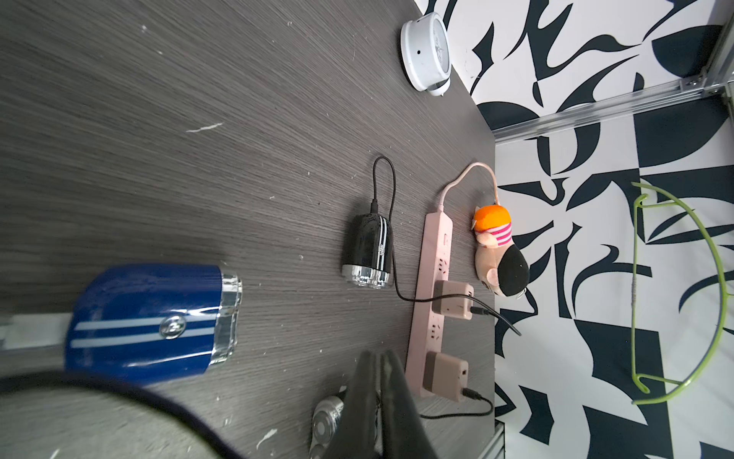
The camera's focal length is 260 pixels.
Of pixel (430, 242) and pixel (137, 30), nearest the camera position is pixel (137, 30).
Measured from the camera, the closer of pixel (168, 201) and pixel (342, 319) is pixel (168, 201).
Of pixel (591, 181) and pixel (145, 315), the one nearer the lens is pixel (145, 315).
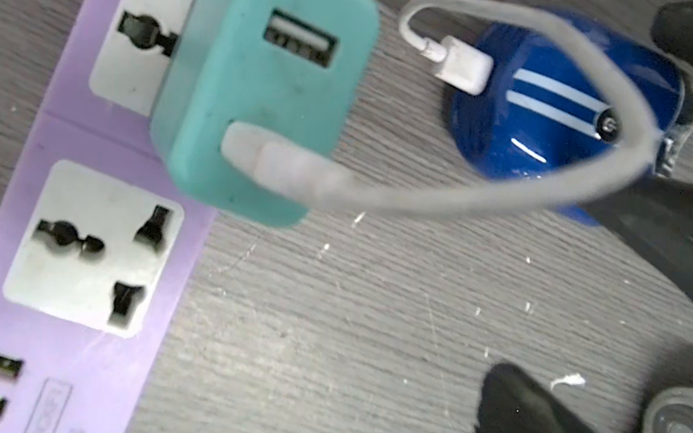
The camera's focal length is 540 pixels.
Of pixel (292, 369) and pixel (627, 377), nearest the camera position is pixel (292, 369).
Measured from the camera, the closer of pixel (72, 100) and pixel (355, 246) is pixel (72, 100).
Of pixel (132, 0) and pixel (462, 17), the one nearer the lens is pixel (132, 0).
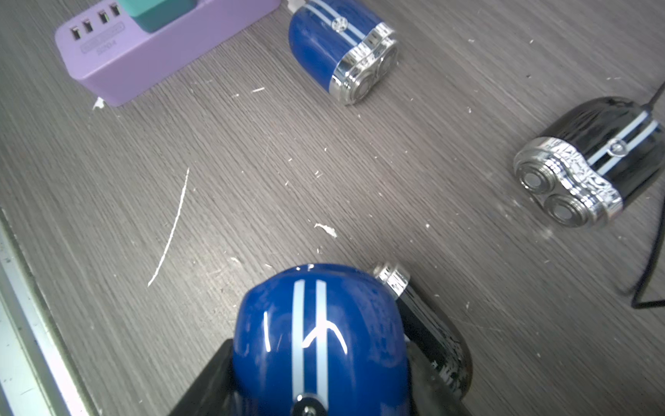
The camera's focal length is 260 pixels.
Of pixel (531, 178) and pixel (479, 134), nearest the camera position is pixel (531, 178).
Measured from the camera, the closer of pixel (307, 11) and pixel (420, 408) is pixel (420, 408).
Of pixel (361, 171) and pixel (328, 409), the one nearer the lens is pixel (328, 409).
